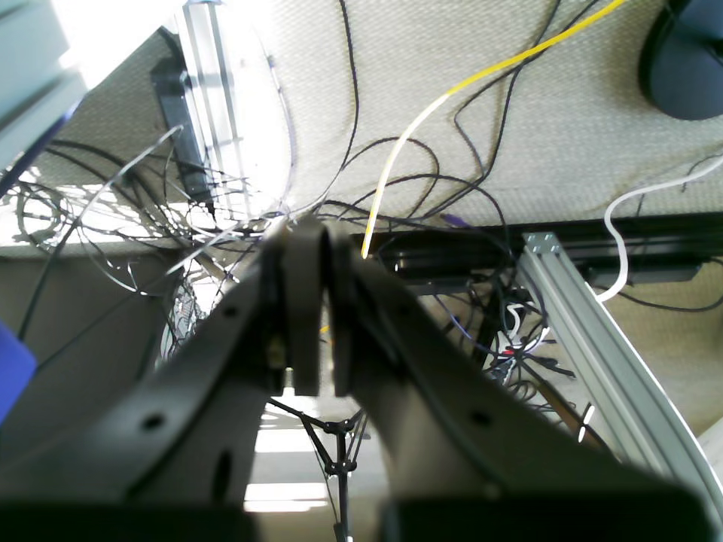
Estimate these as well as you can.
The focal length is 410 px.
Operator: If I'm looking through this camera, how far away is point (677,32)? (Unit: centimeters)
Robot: 63.3 centimeters
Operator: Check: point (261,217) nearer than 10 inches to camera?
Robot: Nope
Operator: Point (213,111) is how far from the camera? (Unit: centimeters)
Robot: 62.6 centimeters
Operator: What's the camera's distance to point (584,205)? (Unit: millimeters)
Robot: 881 millimeters
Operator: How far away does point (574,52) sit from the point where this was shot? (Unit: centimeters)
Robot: 67.5 centimeters
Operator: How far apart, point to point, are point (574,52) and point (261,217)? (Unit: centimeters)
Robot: 59.0 centimeters
